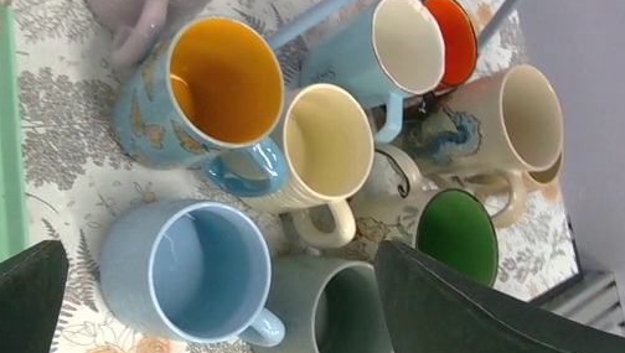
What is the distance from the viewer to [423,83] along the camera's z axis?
45.5 cm

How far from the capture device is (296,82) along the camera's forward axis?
1.672ft

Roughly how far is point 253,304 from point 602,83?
61.5cm

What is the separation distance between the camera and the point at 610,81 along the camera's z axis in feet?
2.475

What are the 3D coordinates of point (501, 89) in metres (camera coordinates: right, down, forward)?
(0.152, -0.071, 0.464)

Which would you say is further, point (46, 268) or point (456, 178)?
point (456, 178)

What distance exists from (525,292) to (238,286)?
0.445 m

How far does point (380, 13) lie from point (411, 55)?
0.049 meters

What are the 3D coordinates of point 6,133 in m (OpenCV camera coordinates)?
(-0.207, -0.030, 0.335)

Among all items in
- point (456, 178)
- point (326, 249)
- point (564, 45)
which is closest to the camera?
point (326, 249)

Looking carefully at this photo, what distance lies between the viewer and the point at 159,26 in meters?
0.346

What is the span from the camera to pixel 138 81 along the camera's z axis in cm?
33.8

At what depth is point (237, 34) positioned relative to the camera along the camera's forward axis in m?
0.345

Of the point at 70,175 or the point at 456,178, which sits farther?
the point at 456,178

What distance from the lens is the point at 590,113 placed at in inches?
30.75

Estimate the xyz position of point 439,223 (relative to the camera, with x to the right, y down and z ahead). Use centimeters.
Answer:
(10.9, 4.2, 49.1)

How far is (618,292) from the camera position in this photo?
822mm

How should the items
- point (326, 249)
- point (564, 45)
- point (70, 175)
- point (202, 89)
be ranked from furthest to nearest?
point (564, 45) → point (326, 249) → point (202, 89) → point (70, 175)

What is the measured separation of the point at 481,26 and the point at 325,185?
1.268ft

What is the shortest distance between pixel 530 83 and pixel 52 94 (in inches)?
15.89

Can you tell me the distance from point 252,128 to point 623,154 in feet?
1.996

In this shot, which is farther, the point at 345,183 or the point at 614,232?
the point at 614,232

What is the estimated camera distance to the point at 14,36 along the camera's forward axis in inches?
13.98
